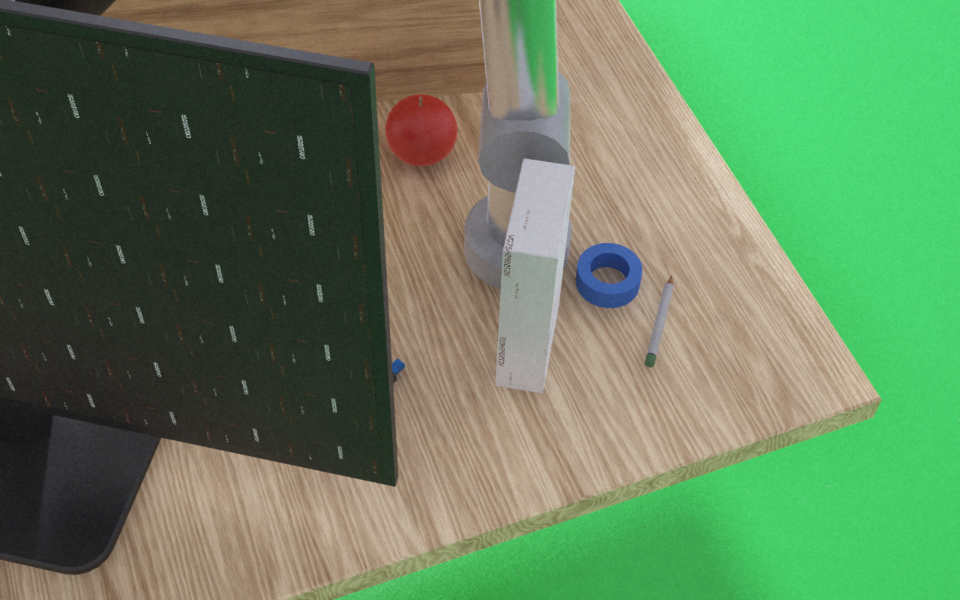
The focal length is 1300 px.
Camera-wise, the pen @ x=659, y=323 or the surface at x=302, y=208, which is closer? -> the surface at x=302, y=208
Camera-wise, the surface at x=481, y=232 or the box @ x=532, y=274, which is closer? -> the box @ x=532, y=274
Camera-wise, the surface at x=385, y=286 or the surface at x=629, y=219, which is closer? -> the surface at x=385, y=286
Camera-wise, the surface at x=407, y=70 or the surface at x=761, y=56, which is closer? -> the surface at x=407, y=70
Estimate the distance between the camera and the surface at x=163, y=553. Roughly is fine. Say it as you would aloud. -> ninety-two centimetres
